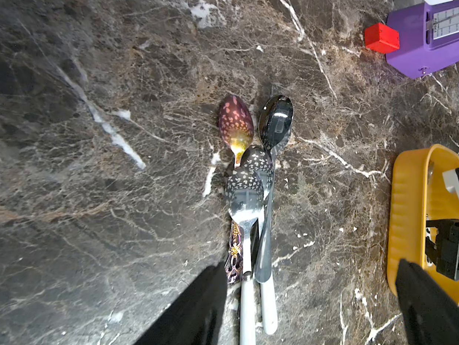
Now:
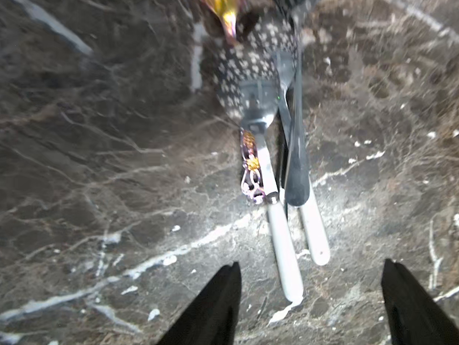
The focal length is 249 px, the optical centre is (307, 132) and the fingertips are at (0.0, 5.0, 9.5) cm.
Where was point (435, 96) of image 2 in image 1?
[343, 204]
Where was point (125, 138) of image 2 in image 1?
[150, 230]
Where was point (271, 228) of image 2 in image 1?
[240, 302]
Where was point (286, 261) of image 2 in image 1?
[247, 331]
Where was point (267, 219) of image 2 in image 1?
[238, 295]
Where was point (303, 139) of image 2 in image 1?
[269, 231]
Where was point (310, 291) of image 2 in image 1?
out of view
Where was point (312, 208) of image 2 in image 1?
[270, 285]
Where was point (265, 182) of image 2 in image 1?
[243, 264]
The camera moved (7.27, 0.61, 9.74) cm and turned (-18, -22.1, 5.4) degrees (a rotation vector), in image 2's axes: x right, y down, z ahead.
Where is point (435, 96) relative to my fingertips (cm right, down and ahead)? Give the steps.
Same point in image 1: (343, 204)
Lens distortion: small, but non-square pixels can throw off triangulation
Depth by eye ~ 21.7 cm
Right of the camera ~ 11.2 cm
Down from the camera ~ -2.9 cm
Offset = (right, down, depth) - fingertips = (11.2, -2.9, 21.7) - (0.0, 5.0, 9.5) = (11.2, -7.9, 12.2) cm
Between the fingers? no
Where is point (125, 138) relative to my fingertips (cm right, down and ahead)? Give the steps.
Same point in image 1: (150, 230)
Lens distortion: small
Without the rotation = (150, 230) rotated by (18, 22.1, -5.4) degrees = (273, 147)
Shift in x = 273 - 125 = 148 px
Pixels from centre = 273 - 307 = -34 px
Depth = (focal length * move right - pixels from centre * move ahead) / shift = (249 * 7.27 - (-34) * 9.74) / 148 = (1810.23 - (-331.16)) / 148 = 2141.39 / 148 = 14.5 cm
Right of the camera = (x - centre x) * depth / focal length = (125 - 307) * 14.5 / 249 = -10.6 cm
Down from the camera = (y - centre y) * depth / focal length = (138 - 132) * 14.5 / 249 = 0.3 cm
Offset = (right, down, depth) - fingertips = (-10.6, 0.3, 14.5) - (0.0, 5.0, 9.5) = (-10.6, -4.7, 5.0) cm
Between the fingers? no
